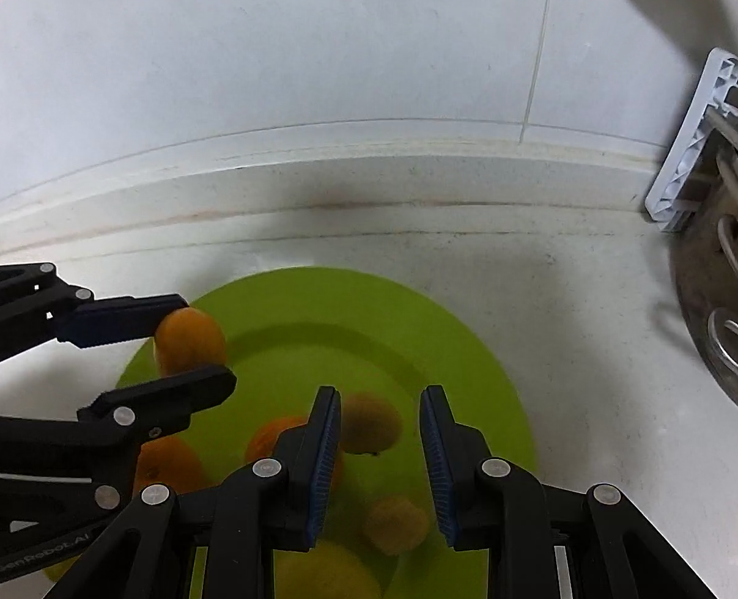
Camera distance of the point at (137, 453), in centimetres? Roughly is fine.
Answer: 9 centimetres
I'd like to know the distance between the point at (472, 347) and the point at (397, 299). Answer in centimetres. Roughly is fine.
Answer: 5 centimetres
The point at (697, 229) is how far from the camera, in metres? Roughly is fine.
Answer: 0.18 metres
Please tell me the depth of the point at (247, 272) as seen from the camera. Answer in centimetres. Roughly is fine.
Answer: 24 centimetres
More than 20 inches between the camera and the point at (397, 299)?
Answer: no
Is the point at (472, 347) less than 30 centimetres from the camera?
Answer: yes
